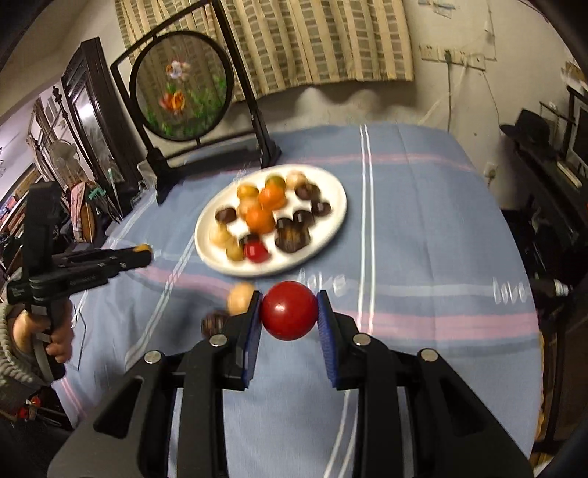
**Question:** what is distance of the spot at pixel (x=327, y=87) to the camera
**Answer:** 34.1 inches

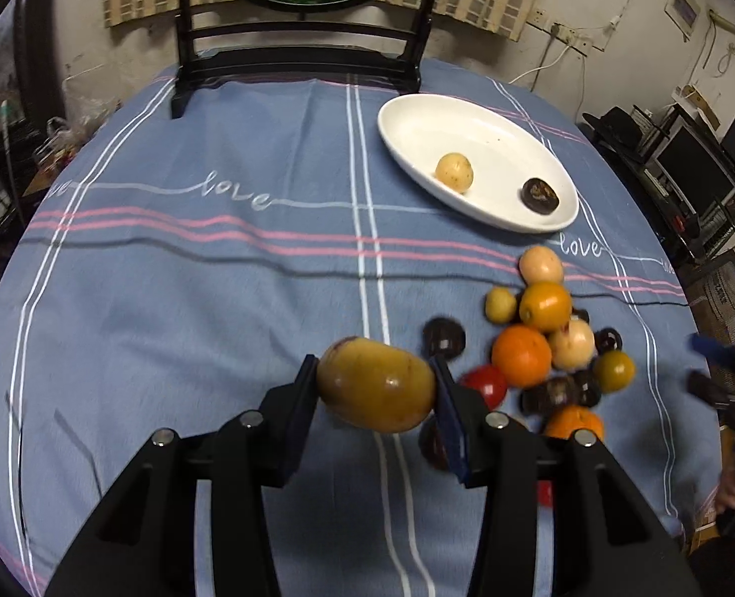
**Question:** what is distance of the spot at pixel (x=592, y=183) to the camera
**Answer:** 14.3 inches

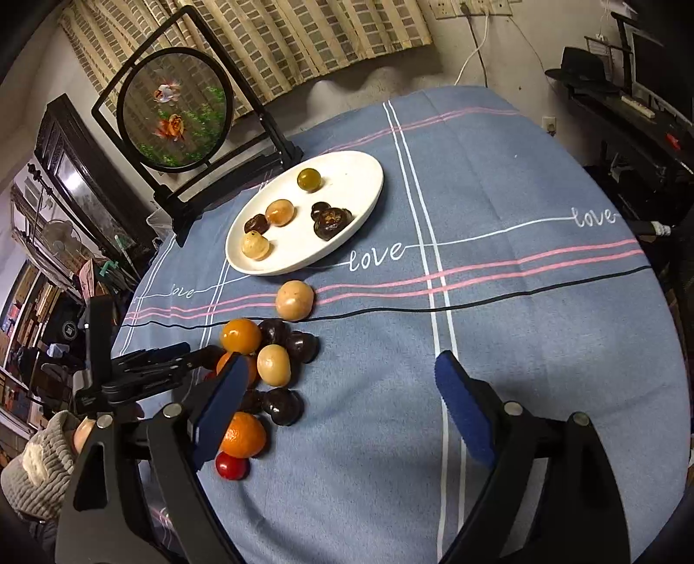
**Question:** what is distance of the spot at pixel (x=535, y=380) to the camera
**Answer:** 5.6 inches

